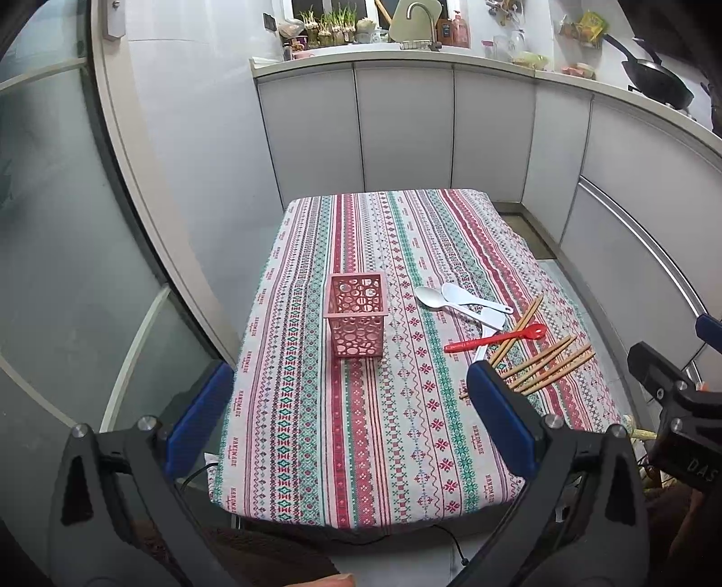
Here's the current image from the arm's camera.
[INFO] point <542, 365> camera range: 0.332 m
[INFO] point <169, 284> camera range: 0.365 m
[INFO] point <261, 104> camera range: 0.927 m
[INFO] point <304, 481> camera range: 0.266 m
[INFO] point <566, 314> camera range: 0.392 m
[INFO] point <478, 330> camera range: 0.403 m
